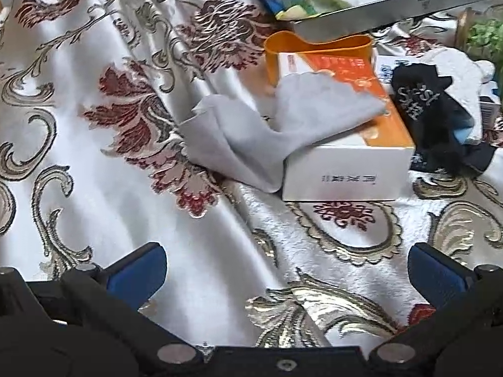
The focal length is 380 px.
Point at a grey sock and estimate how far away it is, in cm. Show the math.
Position in the image: (283, 116)
Edges: (189, 157), (384, 108)
Size in pixels = sqrt((384 - 189)^2 + (157 - 108)^2) = 201 px
Physical size ≈ 11.8 cm
Distance = focal length * physical size / size in pixels = 380 * 11.8 / 201 = 22.3 cm
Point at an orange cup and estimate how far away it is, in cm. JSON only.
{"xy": [326, 48], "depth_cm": 32.7}
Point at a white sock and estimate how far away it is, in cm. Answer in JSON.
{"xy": [463, 71], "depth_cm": 27.8}
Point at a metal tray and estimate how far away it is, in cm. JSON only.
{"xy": [408, 4], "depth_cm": 39.7}
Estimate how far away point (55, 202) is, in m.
0.192
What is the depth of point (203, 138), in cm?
20.7
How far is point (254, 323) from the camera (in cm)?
16.1
